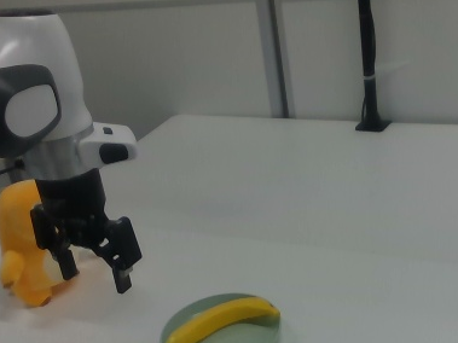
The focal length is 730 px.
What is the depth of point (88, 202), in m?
0.87
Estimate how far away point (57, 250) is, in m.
0.95
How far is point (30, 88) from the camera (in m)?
0.73
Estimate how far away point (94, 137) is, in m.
0.84
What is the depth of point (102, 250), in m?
0.90
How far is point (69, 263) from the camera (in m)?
0.97
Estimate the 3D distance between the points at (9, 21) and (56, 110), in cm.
9.8
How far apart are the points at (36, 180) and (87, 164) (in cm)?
7.5
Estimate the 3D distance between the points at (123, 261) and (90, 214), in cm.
6.9
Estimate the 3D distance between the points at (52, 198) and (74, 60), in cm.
16.0
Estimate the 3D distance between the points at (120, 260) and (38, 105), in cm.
22.3
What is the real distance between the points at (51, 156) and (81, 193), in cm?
5.9
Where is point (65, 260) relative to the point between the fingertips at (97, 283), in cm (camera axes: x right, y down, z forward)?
-4.2, -3.0, 0.3
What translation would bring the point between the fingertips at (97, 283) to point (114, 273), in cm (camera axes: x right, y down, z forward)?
3.2, -1.2, -4.6
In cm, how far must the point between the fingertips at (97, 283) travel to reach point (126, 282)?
5.9
